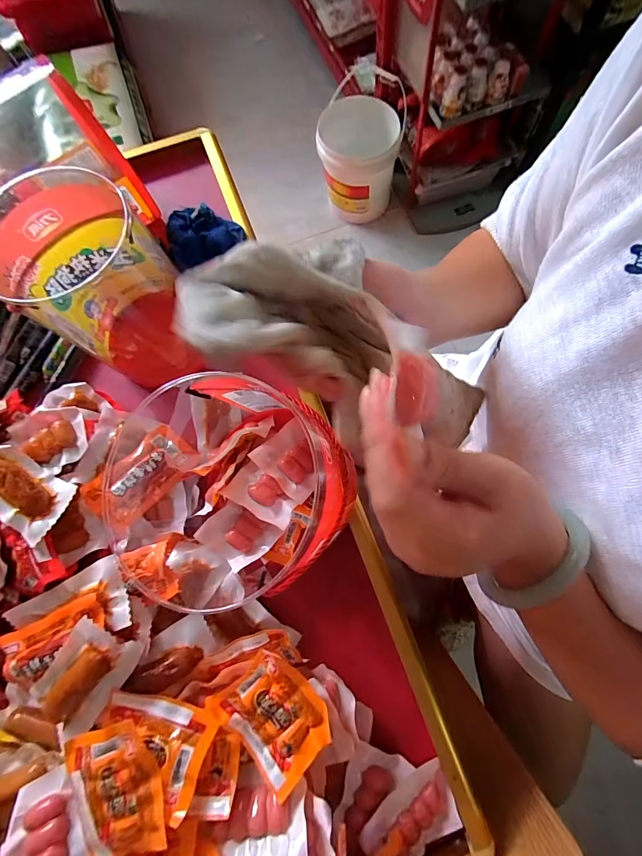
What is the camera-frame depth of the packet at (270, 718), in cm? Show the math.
Edge pixels: (261, 652), (282, 802)
Real size parallel to the image plane ≈ 12.8 cm
Size in pixels = √((282 - 261)² + (802 - 652)²) = 151 px
Focal length ≈ 370 px
Distance = focal length · real size / size in pixels = 370 · 12.8 / 151 = 31.4 cm
